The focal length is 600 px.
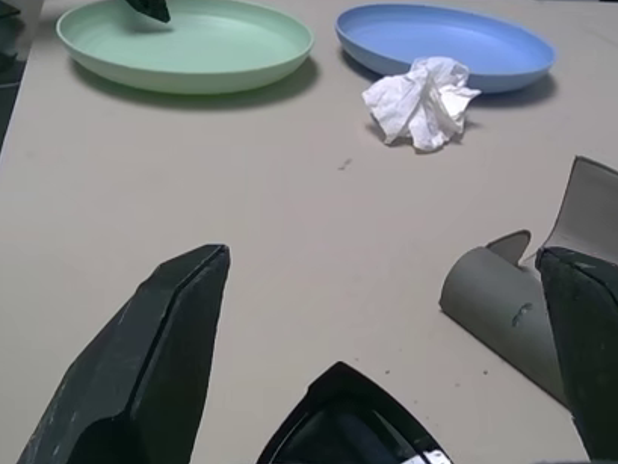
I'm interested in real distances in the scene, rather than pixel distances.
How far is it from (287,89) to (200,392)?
0.349 m

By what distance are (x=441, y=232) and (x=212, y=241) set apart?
4.47 inches

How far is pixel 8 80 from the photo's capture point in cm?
208.6

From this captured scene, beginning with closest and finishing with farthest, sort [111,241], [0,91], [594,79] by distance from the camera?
1. [111,241]
2. [594,79]
3. [0,91]

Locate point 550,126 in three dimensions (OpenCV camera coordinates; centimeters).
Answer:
(17.7, -7.8, 42.9)

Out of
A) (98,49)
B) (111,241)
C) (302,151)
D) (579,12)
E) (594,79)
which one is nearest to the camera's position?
(111,241)

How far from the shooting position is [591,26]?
0.709 metres

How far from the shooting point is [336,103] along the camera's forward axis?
41.8cm

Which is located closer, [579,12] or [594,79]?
[594,79]

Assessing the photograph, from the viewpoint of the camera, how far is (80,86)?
1.286ft

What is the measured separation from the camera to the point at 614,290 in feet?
0.318

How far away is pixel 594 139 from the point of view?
416mm

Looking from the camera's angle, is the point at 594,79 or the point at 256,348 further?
the point at 594,79

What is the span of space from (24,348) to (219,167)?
150 mm

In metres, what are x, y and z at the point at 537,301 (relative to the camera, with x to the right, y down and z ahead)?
(0.085, 0.026, 0.220)

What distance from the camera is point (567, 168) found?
0.374 m

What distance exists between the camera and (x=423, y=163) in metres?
0.357

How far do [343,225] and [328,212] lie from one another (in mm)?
13

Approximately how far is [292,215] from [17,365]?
0.139 meters

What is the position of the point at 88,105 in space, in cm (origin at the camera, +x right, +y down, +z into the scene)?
(-13.8, -7.9, 37.1)

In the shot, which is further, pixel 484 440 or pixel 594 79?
pixel 594 79

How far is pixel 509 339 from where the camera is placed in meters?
0.226

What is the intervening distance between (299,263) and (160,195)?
83 mm
